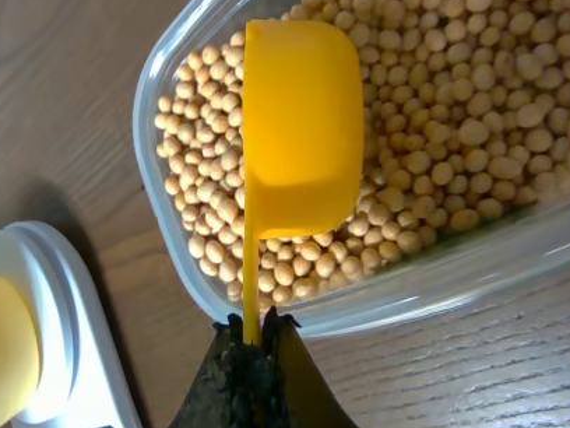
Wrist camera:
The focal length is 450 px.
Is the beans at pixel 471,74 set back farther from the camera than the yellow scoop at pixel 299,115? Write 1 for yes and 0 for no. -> 1
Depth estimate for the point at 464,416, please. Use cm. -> 18.9
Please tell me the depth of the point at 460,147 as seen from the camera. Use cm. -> 13.8
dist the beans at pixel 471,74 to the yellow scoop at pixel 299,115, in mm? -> 63
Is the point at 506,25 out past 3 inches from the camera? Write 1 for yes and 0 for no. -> 1
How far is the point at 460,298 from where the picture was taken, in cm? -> 11.8
